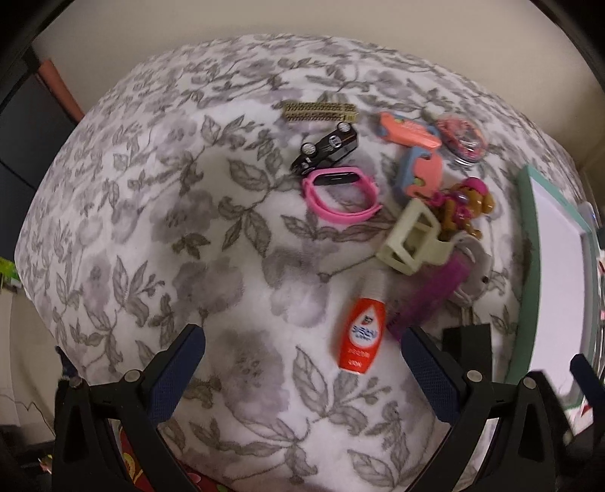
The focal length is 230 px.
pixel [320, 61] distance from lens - 27 cm
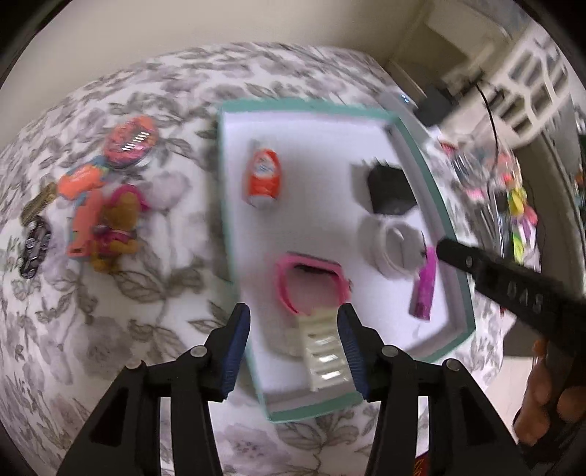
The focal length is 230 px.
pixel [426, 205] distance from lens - 24 cm
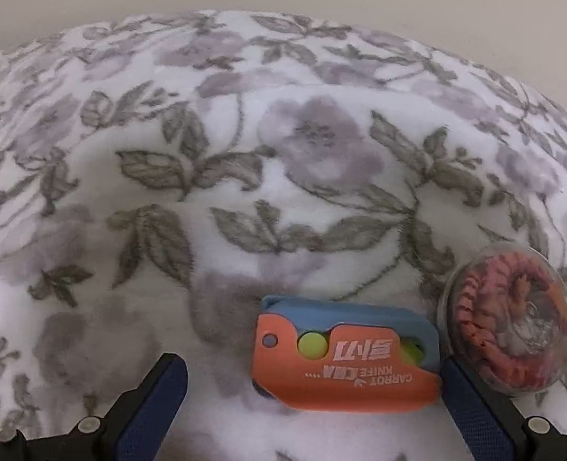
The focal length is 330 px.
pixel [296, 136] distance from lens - 18 cm
